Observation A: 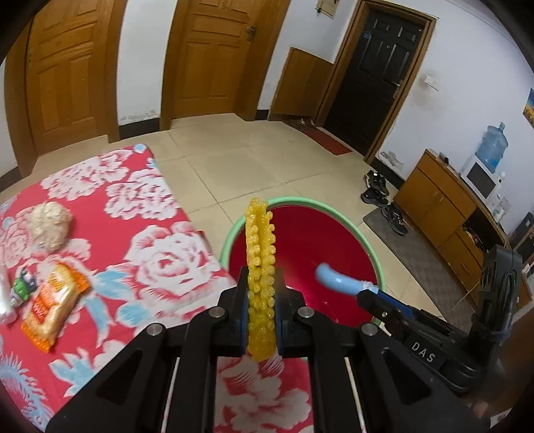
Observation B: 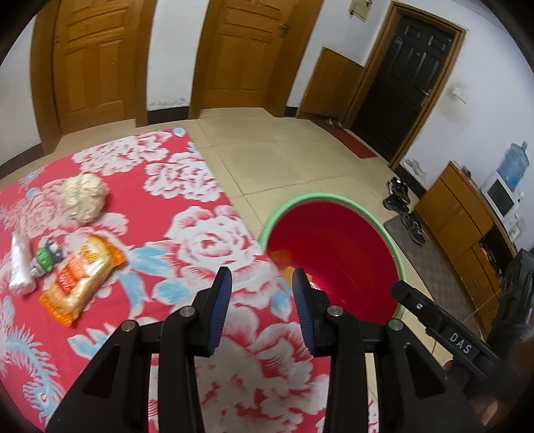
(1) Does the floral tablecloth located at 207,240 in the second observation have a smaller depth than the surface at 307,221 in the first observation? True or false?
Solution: true
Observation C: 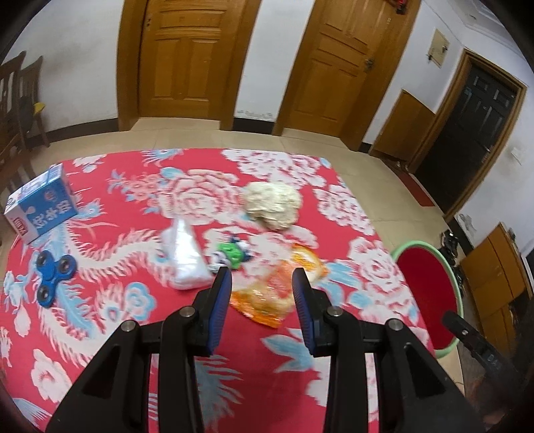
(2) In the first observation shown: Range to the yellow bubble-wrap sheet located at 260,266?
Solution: 10.5 cm
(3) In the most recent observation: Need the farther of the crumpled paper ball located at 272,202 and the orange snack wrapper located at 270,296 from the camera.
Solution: the crumpled paper ball
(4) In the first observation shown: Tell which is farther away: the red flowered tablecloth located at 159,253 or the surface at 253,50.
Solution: the surface at 253,50
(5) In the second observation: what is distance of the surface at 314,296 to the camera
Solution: 9.1 cm
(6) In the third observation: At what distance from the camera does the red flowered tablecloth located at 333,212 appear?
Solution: 29.8 cm
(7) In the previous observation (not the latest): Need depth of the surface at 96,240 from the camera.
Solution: 14.3 cm
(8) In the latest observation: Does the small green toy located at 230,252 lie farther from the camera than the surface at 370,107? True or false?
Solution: false
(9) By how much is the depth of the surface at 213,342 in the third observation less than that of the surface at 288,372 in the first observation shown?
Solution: 7.0 cm
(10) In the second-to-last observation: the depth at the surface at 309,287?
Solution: 9.9 cm
